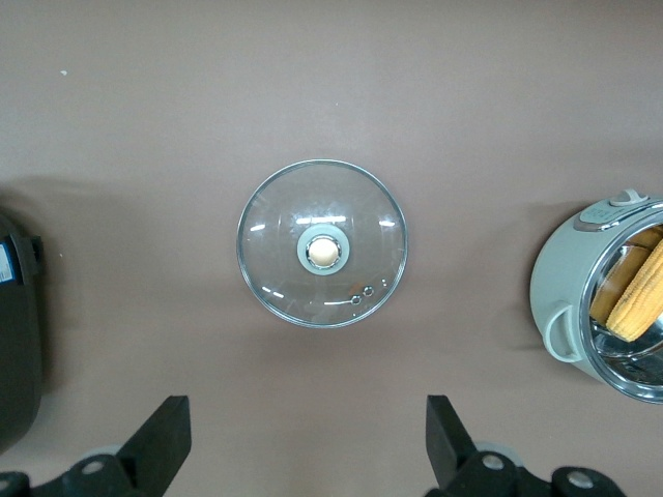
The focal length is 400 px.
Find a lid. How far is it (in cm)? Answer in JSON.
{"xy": [321, 243], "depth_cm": 53.0}
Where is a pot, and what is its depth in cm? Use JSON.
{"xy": [565, 300], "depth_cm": 48.0}
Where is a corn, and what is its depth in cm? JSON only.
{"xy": [637, 295], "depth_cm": 49.4}
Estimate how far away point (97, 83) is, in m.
0.528
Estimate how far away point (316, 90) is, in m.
0.537
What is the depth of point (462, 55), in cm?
53.6
